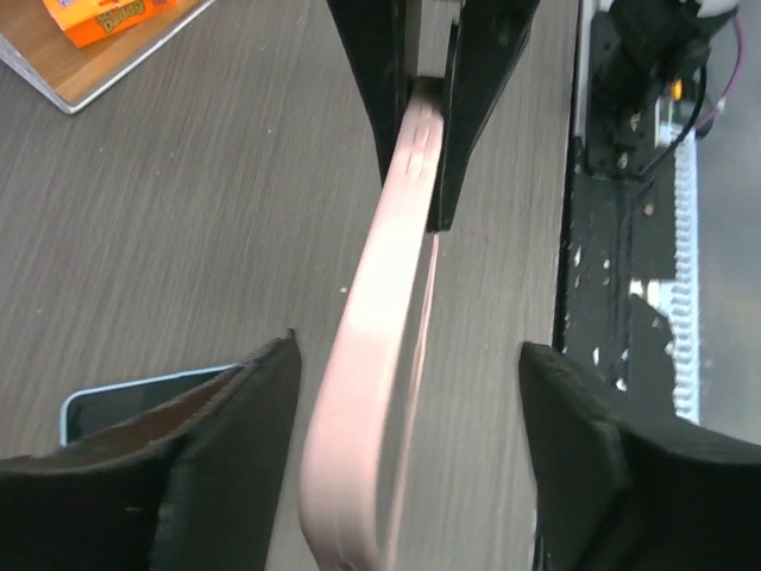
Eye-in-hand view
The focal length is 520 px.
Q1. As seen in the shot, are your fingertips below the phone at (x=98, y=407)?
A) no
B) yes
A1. A

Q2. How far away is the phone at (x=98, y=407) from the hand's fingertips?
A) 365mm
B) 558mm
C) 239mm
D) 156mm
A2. A

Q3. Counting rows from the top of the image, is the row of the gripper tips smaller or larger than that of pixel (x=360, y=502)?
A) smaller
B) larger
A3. A

